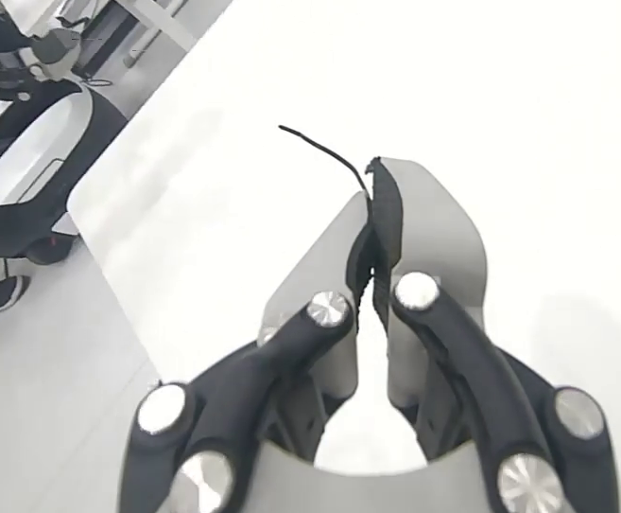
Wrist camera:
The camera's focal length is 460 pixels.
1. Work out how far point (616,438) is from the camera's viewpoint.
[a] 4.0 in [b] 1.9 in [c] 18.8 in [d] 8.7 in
d
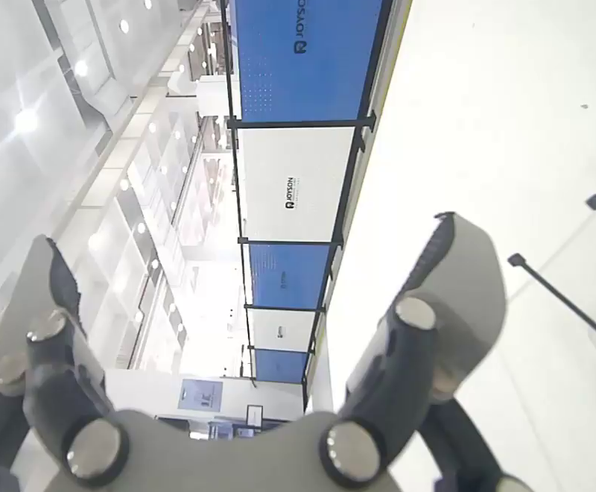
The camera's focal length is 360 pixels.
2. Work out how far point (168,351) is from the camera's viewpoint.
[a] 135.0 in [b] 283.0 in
b
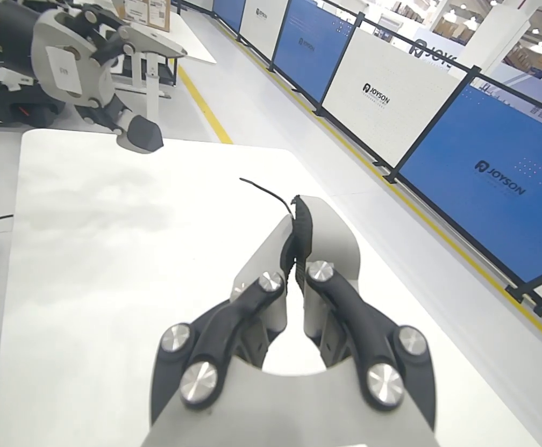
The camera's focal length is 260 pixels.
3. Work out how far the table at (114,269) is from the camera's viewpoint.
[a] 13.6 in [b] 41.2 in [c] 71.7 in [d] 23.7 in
a
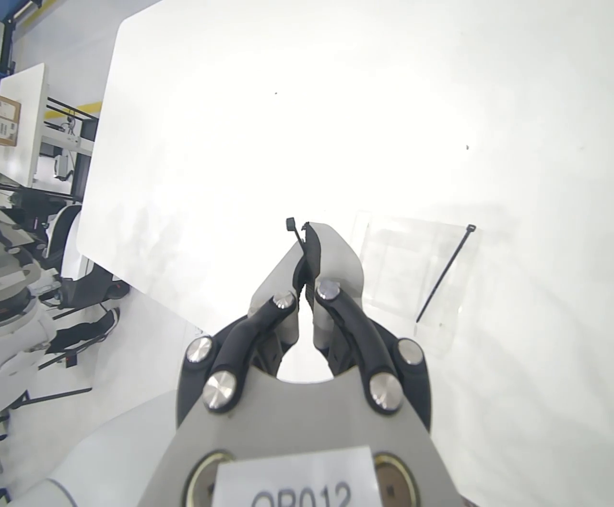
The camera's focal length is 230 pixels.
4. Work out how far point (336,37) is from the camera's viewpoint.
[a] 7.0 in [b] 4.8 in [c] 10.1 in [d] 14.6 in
c
